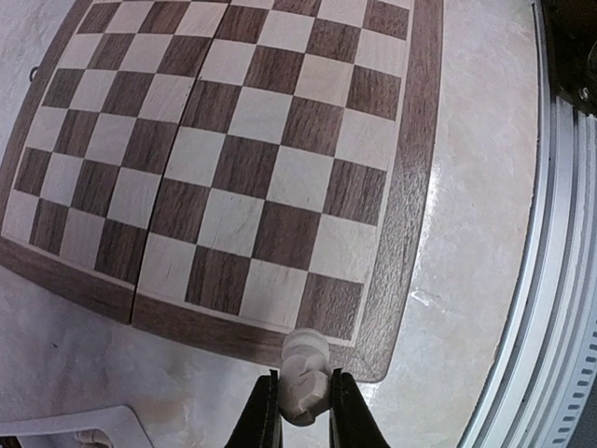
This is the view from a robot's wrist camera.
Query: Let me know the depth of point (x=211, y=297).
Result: 0.164 m or so.
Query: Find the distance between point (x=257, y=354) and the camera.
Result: It's roughly 0.162 m from the lens.
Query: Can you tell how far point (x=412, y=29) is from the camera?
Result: The depth is 0.184 m.
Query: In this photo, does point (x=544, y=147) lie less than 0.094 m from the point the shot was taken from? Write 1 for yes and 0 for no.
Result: 0
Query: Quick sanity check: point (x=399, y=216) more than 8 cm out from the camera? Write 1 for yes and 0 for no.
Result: 1
